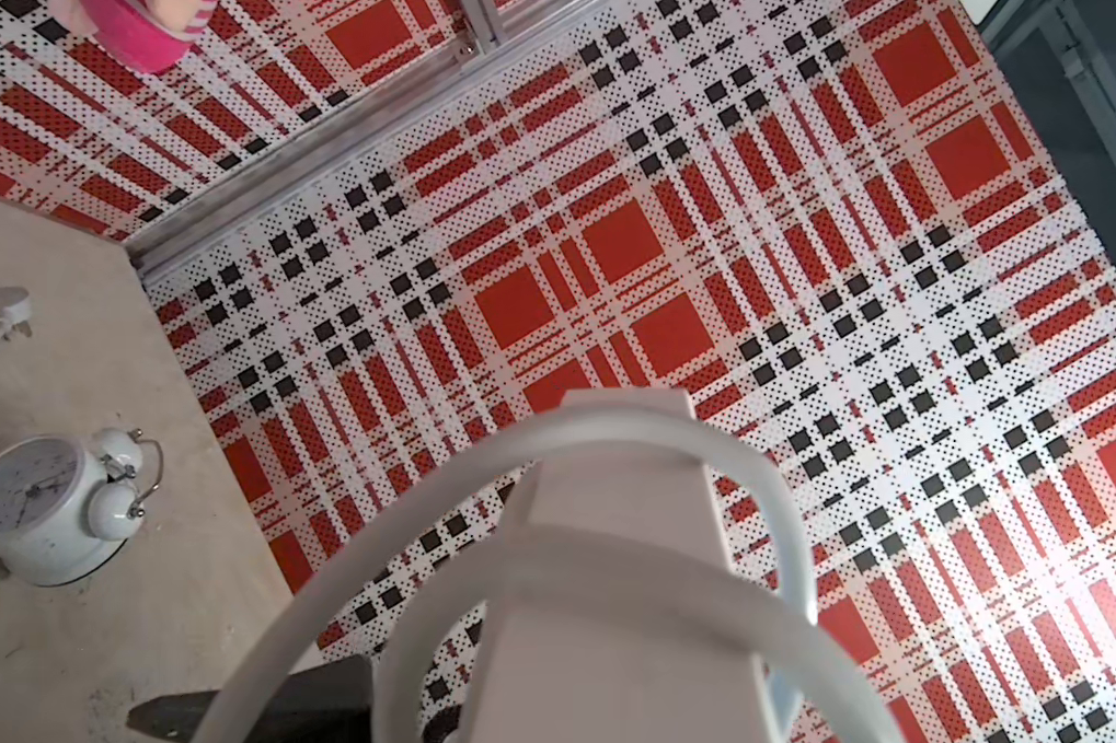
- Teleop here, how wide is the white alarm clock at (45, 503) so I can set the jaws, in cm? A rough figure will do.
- roughly 9 centimetres
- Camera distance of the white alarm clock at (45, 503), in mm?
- roughly 449 millimetres
